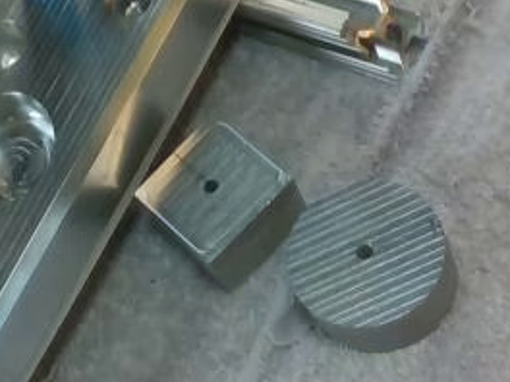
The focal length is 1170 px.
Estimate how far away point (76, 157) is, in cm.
37.9
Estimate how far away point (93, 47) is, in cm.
39.0
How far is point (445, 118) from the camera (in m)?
0.40
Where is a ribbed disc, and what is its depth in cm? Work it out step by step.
Location: (369, 261)
Endpoints: (339, 191), (401, 345)
Size in the image = √((401 - 339)² + (345 - 191)²) = 166 px
Actual size ≈ 5.2 cm
Distance from the camera = focal length · actual size / size in the image = 1170 · 5.2 / 166 = 36.7 cm
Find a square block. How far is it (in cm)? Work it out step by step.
Location: (217, 199)
Endpoints: (174, 152), (274, 251)
Size in the image = √((274 - 174)² + (251 - 152)²) = 141 px
Actual size ≈ 4.8 cm
Distance from the camera = focal length · actual size / size in the image = 1170 · 4.8 / 141 = 39.8 cm
